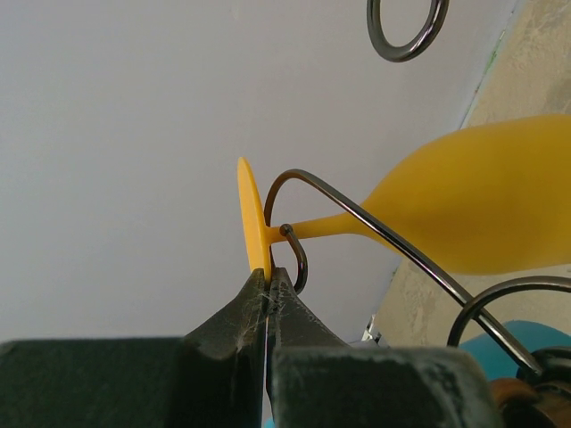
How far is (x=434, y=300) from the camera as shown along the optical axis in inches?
19.52

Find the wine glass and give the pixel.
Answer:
(473,214)

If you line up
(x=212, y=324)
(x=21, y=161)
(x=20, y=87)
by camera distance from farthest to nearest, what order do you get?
(x=21, y=161), (x=20, y=87), (x=212, y=324)

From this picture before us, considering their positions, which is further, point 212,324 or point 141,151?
point 141,151

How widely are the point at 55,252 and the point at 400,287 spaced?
1.551 ft

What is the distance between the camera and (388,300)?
586 mm

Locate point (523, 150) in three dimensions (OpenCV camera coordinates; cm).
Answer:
(10.0, -2.9, 14.7)

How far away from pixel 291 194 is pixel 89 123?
223 millimetres

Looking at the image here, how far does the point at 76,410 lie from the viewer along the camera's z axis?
2.9 centimetres

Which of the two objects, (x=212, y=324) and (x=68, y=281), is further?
(x=68, y=281)

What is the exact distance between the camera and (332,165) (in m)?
0.42

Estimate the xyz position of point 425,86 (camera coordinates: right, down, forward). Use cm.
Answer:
(16.1, -15.6, 41.1)

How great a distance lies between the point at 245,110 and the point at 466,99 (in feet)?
0.93

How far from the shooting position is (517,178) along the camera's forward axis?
142 millimetres

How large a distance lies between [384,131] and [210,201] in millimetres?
227

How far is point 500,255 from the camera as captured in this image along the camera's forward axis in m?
0.15

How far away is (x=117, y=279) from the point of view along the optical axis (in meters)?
0.40

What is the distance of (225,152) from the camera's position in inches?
14.37
